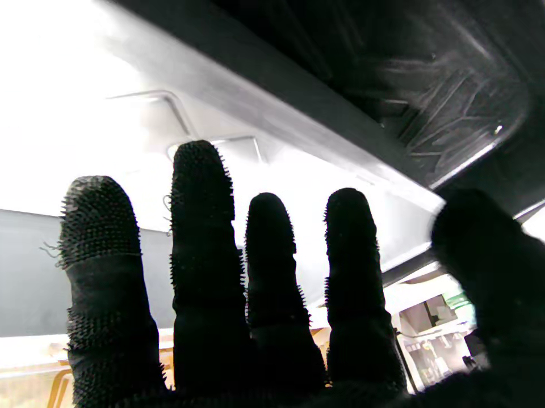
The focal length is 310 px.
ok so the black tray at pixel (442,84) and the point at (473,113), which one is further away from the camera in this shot the point at (473,113)
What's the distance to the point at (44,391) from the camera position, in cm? roughly 59.7cm
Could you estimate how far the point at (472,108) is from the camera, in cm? roughly 19.3cm
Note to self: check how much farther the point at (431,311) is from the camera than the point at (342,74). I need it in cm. roughly 211.3cm
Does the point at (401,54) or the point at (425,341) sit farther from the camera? the point at (425,341)
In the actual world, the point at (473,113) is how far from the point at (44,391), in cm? roughly 80.7cm
